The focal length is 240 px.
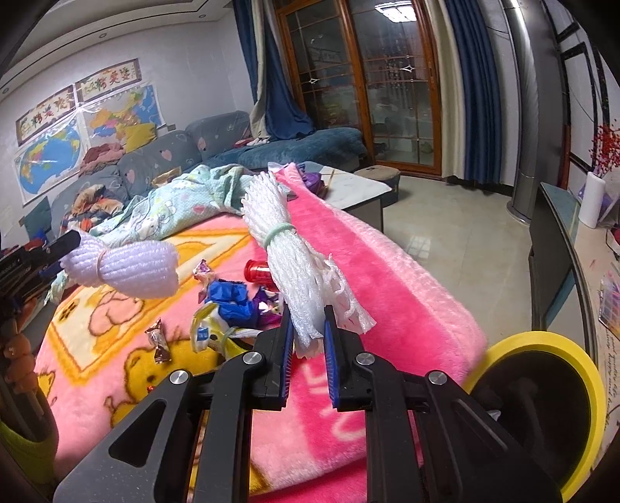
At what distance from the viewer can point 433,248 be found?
116.5cm

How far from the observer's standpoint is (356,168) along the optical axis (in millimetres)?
2243

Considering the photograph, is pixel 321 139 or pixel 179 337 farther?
pixel 321 139

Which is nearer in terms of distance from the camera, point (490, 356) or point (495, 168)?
point (490, 356)

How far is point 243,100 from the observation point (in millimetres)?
2727

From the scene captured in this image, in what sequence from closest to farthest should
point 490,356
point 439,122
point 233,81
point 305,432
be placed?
point 305,432, point 490,356, point 439,122, point 233,81

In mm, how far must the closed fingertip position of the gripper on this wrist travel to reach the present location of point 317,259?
34

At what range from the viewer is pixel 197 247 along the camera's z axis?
0.443 m

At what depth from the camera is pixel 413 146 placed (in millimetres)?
2062

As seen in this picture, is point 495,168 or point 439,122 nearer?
point 495,168

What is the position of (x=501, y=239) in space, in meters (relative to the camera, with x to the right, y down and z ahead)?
(1.177, -0.090, 1.095)

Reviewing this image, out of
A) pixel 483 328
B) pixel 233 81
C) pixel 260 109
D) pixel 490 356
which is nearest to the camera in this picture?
pixel 490 356

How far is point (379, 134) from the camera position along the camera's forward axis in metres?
2.238

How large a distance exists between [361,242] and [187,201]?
1.444ft

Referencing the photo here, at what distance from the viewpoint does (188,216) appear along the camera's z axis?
1.721 feet

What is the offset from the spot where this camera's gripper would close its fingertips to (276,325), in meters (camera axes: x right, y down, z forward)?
(-0.036, 0.042, 0.121)

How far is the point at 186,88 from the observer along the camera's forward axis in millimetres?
2251

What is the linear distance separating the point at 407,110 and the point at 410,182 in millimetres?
774

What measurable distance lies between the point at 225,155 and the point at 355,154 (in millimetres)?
1350

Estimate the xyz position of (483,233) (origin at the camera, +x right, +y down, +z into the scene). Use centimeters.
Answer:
(108.6, -12.8, 117.5)

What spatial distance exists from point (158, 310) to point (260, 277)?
17.6 cm

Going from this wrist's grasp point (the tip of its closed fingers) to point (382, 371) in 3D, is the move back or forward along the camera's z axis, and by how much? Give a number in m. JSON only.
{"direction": "back", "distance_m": 0.059}

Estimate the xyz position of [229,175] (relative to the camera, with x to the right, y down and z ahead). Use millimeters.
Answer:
(-199, -199, 554)

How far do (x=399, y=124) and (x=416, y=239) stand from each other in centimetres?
147.7

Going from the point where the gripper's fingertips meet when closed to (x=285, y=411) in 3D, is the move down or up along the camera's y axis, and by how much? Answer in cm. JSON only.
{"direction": "down", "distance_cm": 9.7}

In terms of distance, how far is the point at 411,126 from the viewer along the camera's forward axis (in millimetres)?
1950

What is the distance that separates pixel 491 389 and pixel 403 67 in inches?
98.80
